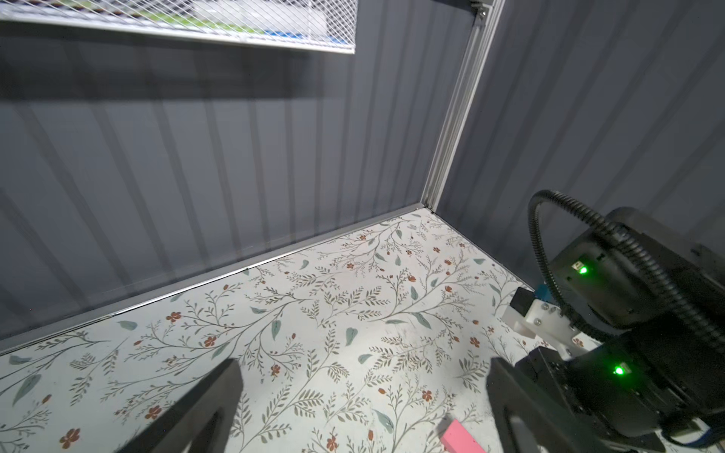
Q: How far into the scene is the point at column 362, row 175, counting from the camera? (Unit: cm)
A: 58.8 centimetres
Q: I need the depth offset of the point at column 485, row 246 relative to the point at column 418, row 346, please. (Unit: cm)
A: 26.7 centimetres
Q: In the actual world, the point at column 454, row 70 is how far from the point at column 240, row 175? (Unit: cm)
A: 50.6 centimetres
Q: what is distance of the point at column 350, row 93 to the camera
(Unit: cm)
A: 46.0 centimetres
